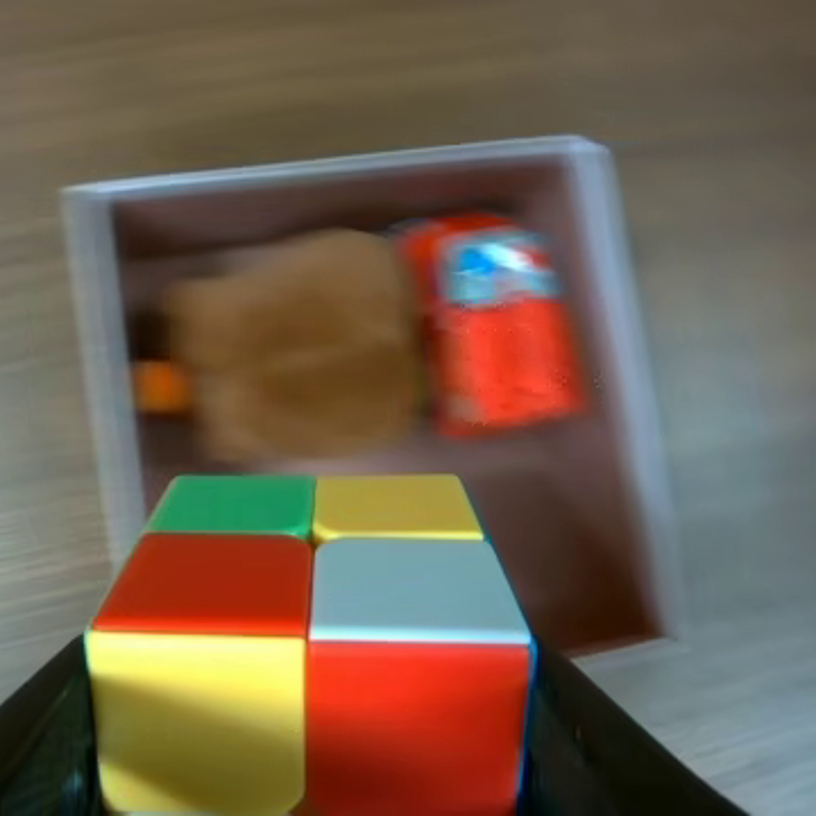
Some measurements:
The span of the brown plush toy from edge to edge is 9 centimeters.
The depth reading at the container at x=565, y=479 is 35 centimeters.
